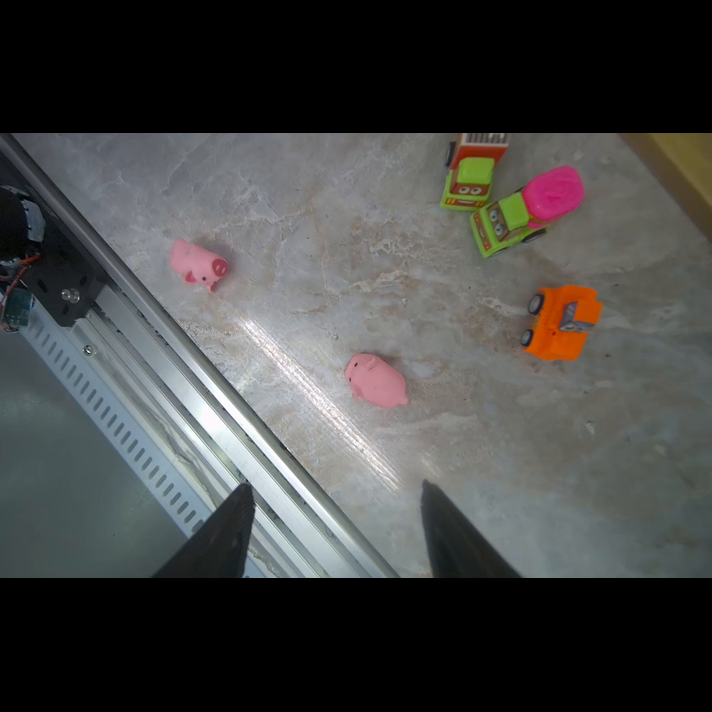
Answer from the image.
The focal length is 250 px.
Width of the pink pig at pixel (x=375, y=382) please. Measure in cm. 2.9 cm.
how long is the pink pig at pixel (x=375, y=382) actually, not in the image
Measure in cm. 4.7 cm.
